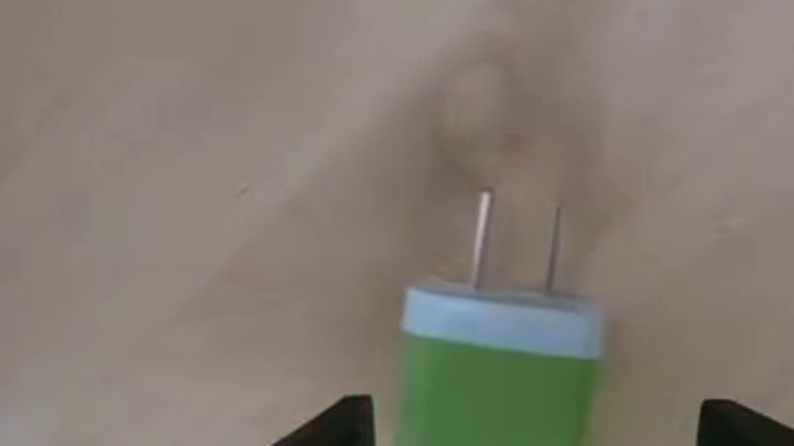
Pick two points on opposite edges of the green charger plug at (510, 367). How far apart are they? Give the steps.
Physical size ≈ 3.1 cm
Endpoints: (404, 350), (596, 382)
Size in the image = sqrt((596 - 404)^2 + (382 - 350)^2) = 195 px
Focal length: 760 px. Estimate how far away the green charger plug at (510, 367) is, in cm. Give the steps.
Distance from the camera = focal length * physical size / size in the image = 760 * 3.1 / 195 = 12.1 cm
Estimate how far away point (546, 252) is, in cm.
14.5
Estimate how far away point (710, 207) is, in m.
0.139
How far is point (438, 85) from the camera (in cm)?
14.5
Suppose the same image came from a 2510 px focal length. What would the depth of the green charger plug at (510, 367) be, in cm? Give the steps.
Distance from the camera = focal length * physical size / size in the image = 2510 * 3.1 / 195 = 39.9 cm
